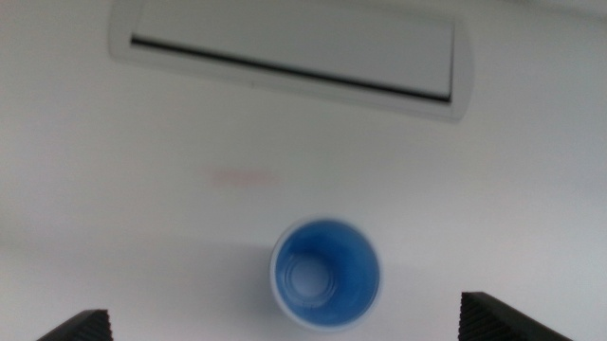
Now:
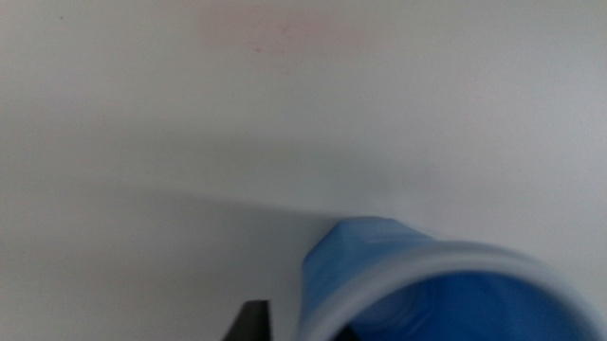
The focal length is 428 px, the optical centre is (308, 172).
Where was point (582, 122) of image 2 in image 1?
[392, 185]
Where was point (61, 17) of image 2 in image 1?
[171, 152]
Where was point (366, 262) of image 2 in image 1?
[305, 253]
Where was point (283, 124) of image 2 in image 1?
[263, 191]
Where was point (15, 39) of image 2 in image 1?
[150, 161]
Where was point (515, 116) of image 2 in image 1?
[363, 184]
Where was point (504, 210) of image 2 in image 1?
[366, 226]
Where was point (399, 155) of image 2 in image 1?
[316, 203]
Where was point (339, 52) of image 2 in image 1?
[286, 161]
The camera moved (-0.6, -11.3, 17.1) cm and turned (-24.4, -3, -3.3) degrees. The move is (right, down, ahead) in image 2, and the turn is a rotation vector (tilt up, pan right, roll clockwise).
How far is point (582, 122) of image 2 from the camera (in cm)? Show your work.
Match in image 1: (392, 185)
Lens distortion: small
Corrected for the turn = (392, 185) rotated by (24.4, 3, 3.3) degrees = (428, -1)
Shift in x = 428 - 582 = -154 px
Pixels from centre = 428 - 308 = 120 px
Depth = (focal length * move right - pixels from centre * move ahead) / shift = (428 * (-0.6) - 120 * 17.1) / (-154) = (-256.8 - 2052) / (-154) = -2308.8 / (-154) = 15.0 cm
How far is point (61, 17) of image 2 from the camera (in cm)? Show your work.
Match in image 1: (171, 152)
Lens distortion: small
Corrected for the turn = (171, 152) rotated by (24.4, 3, 3.3) degrees = (187, -53)
Shift in x = 187 - 61 = 126 px
Pixels from centre = 187 - 308 = -121 px
Depth = (focal length * move right - pixels from centre * move ahead) / shift = (428 * (-0.6) - (-121) * 17.1) / 126 = (-256.8 - (-2069.1)) / 126 = 1812.3 / 126 = 14.4 cm
